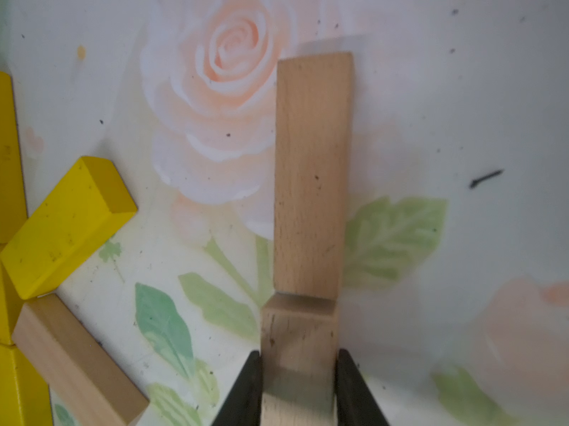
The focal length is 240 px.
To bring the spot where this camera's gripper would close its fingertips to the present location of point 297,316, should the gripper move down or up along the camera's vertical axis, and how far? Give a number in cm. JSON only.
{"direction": "up", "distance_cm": 2.1}

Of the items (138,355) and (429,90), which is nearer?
(429,90)

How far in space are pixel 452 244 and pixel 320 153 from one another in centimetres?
5.4

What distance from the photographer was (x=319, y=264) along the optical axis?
0.082m

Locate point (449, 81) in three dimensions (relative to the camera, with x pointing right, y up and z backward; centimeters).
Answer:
(5.4, 4.0, -7.6)

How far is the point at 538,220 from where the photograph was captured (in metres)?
0.071

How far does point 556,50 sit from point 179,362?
18.5cm

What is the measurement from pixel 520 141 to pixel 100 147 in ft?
0.573

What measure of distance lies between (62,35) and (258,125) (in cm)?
11.3

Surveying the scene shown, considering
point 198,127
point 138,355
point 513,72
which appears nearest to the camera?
point 513,72

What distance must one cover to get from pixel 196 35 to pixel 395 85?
3.23 inches

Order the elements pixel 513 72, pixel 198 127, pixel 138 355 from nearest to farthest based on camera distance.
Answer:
pixel 513 72, pixel 198 127, pixel 138 355

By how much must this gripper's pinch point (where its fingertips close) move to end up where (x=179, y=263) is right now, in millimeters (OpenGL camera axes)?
(-57, 31, -24)

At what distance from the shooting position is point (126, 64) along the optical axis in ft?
0.382

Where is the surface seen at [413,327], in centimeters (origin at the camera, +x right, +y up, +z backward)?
(4.8, -4.0, -8.5)

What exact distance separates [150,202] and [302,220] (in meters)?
0.080

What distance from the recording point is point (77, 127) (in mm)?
130

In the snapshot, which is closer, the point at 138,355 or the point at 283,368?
the point at 283,368

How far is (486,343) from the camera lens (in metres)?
0.078

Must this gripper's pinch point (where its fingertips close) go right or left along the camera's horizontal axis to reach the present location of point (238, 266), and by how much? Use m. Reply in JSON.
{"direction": "left", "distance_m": 0.027}

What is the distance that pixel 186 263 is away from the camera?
11.6 centimetres

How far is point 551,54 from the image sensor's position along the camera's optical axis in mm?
67

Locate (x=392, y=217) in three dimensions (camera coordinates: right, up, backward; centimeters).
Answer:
(3.9, -0.2, -8.5)

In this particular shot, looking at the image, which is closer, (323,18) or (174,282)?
(323,18)

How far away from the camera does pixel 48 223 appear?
125 millimetres

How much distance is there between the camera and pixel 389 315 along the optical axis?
0.288ft

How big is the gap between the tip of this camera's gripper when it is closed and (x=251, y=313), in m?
0.028
